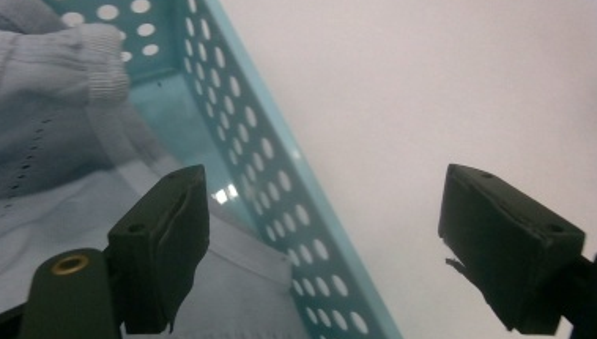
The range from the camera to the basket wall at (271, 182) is 14.9 cm.
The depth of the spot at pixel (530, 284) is 7.0 cm.
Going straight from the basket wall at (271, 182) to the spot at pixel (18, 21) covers 11.3 cm.
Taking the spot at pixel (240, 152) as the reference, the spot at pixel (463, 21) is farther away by 14.0 cm.
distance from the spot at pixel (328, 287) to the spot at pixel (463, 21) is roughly 28.4 cm
